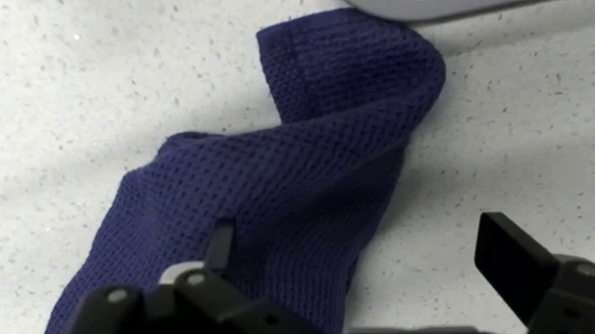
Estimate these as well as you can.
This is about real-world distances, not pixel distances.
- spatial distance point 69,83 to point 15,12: 3.6 centimeters
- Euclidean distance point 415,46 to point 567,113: 10.4 centimeters
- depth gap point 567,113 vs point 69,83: 4.2 centimeters
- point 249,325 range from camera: 8.8 centimeters
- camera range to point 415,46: 20.8 centimeters
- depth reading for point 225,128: 22.7 centimeters
